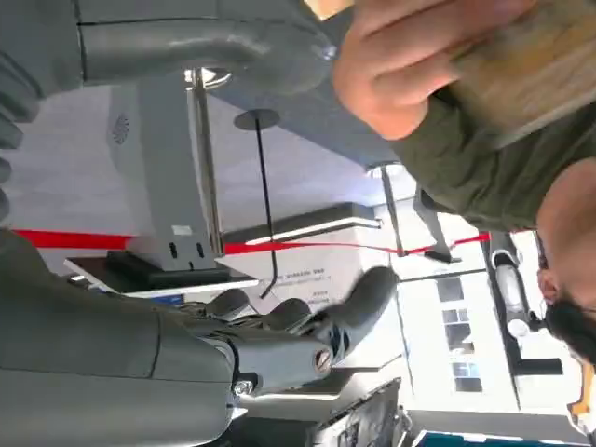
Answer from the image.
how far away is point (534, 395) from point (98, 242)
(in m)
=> 5.08 meters.
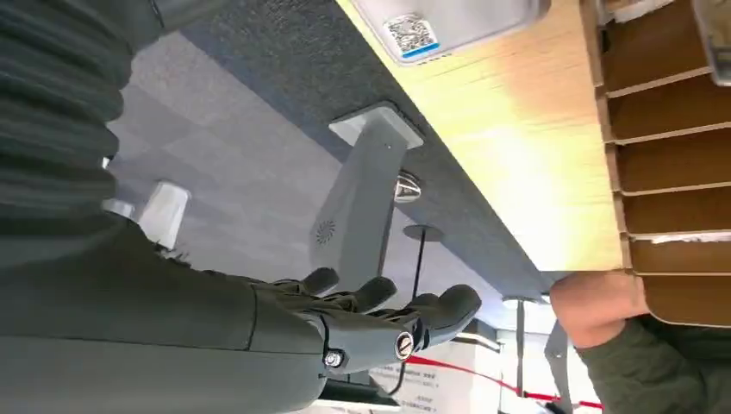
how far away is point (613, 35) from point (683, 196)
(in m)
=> 0.08 meters.
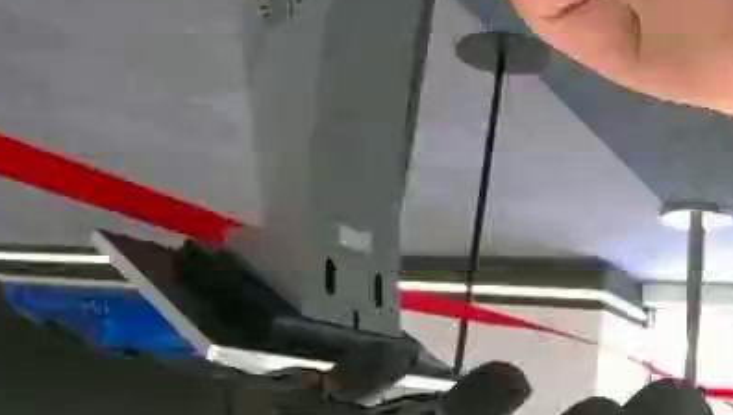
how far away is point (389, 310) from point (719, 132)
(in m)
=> 2.11 meters.
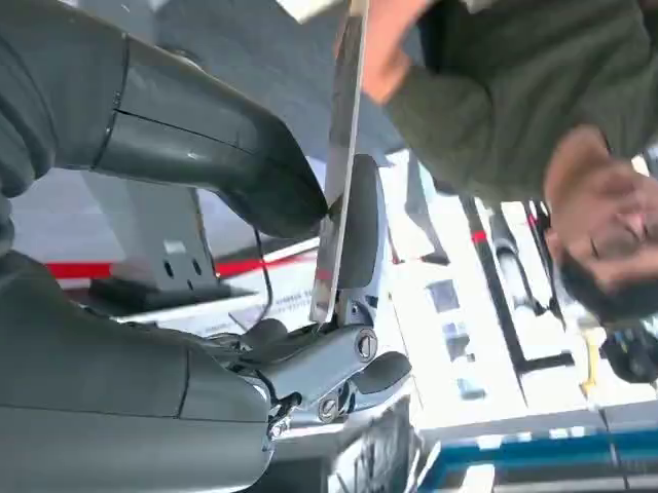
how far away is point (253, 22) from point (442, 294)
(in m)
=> 4.50 meters.
